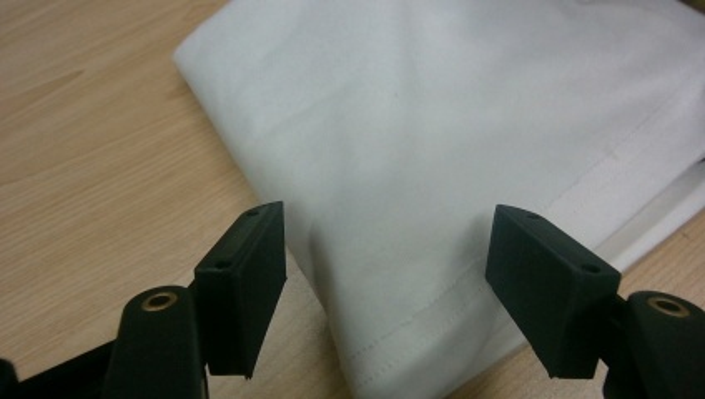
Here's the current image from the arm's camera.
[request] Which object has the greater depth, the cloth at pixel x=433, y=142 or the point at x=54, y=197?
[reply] the point at x=54, y=197
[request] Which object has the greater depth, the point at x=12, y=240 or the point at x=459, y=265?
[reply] the point at x=12, y=240
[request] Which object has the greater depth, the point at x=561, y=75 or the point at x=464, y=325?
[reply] the point at x=561, y=75
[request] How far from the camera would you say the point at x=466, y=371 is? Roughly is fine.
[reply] roughly 9 centimetres
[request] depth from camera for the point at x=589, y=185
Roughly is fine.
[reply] roughly 11 centimetres
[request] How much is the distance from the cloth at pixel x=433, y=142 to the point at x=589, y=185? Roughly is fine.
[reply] roughly 5 centimetres
